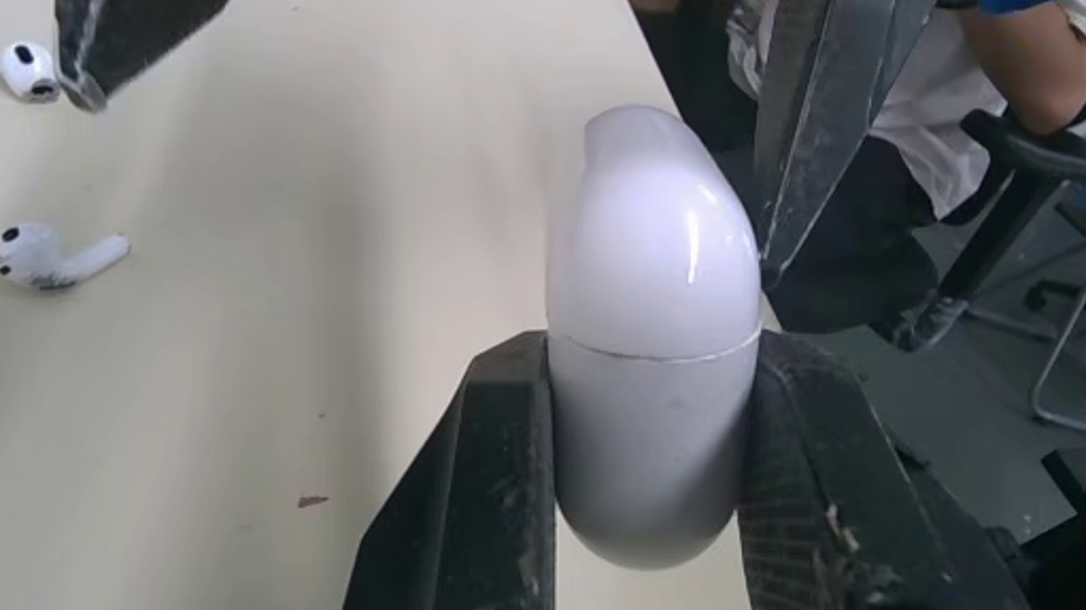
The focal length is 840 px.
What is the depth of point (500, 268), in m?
0.273
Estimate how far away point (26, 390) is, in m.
0.177
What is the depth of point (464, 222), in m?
0.288
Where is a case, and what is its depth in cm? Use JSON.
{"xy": [653, 307], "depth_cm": 7.2}
